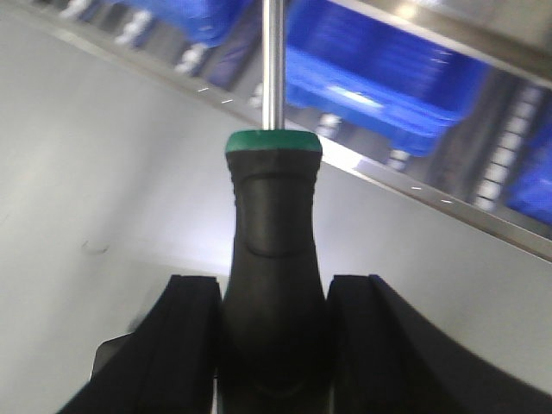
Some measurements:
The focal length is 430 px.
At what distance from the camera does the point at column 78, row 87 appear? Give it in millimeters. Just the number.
1117
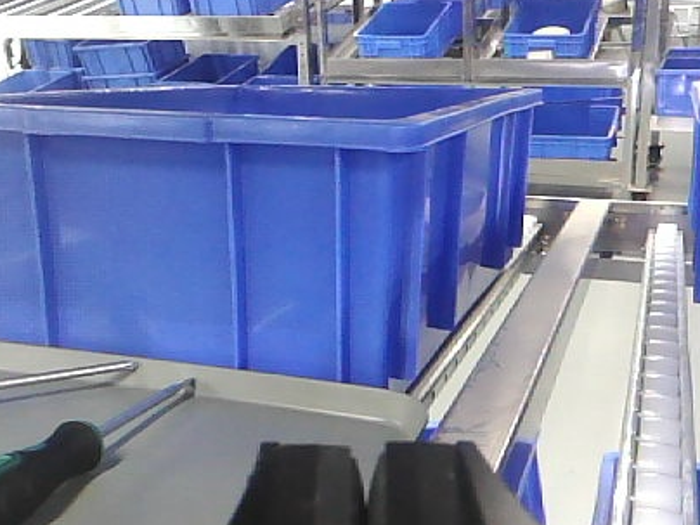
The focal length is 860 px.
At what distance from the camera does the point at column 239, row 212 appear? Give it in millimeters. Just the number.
485
